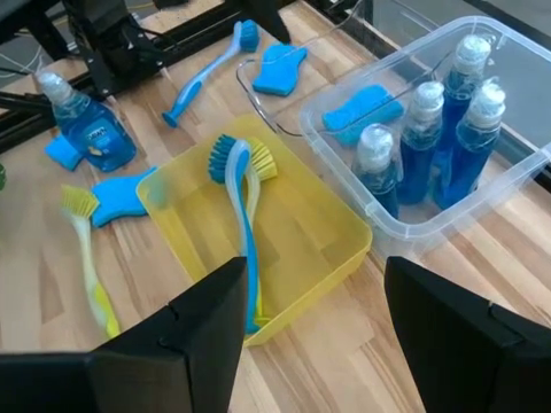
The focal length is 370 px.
the blue sponge at pixel (355, 111) z-depth (cm) = 54
Euclidean distance pixel (122, 394) to the blue sponge at pixel (355, 111) (cm) = 54
point-to-point distance pixel (153, 51)–pixel (445, 39) (cm) = 50
depth of pixel (445, 39) (cm) = 41
pixel (153, 51) depth from viewpoint (cm) = 68
foreground pick, pixel (122, 394) vs pixel (30, 325) = pixel (122, 394)
pixel (333, 225) / pixel (30, 325) distance (cm) = 41
closer one (pixel (524, 95), pixel (405, 103)) = pixel (524, 95)
